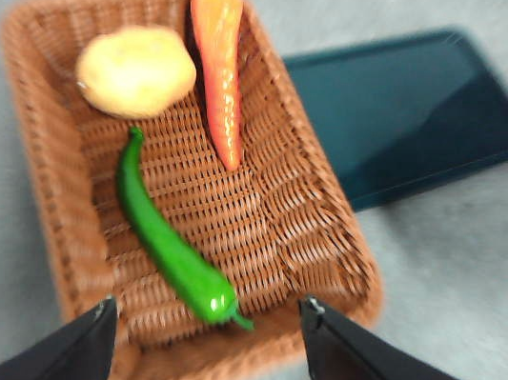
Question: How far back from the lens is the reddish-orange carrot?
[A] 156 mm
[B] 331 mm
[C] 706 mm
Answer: B

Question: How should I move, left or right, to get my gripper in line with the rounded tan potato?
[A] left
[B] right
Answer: A

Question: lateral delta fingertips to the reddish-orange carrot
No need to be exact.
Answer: Right: 8 mm

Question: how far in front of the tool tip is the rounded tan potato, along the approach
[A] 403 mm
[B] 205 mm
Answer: B

